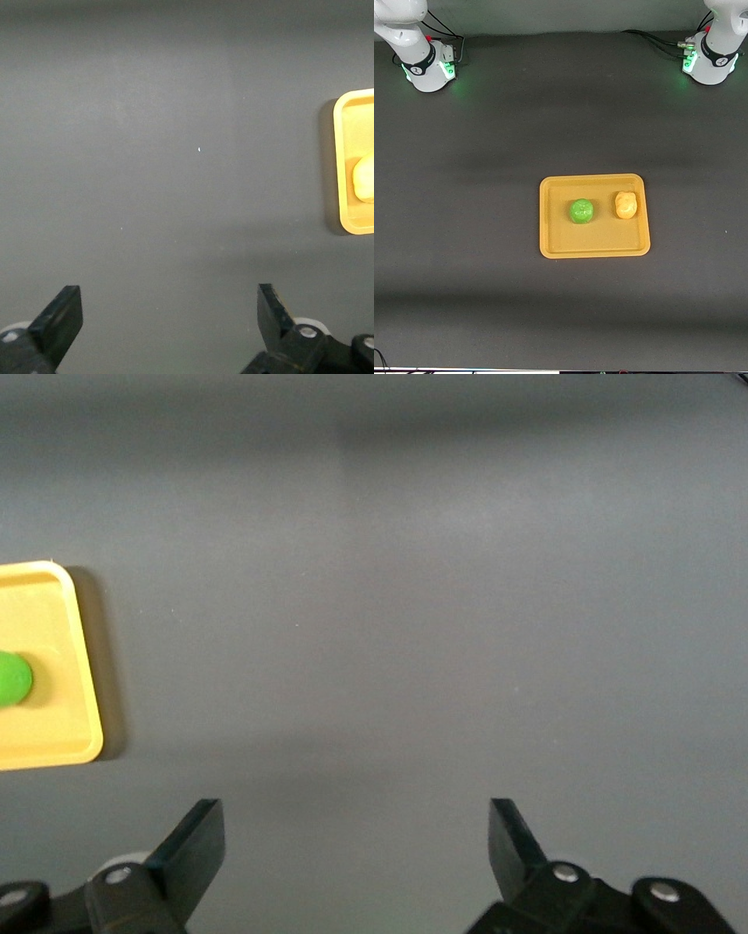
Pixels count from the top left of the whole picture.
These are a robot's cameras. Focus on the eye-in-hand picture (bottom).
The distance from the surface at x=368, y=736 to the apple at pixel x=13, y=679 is 460 mm.
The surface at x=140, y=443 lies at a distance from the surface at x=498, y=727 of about 582 mm.
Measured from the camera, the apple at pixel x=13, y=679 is 573 mm away.
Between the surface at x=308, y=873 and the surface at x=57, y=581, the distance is 523 mm.
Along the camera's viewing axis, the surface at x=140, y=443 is 563 mm out.
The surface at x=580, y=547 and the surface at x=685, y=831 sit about 402 mm from each other.
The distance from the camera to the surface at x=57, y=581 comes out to 590 mm.
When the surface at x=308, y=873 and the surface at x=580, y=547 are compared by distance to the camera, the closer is the surface at x=580, y=547.
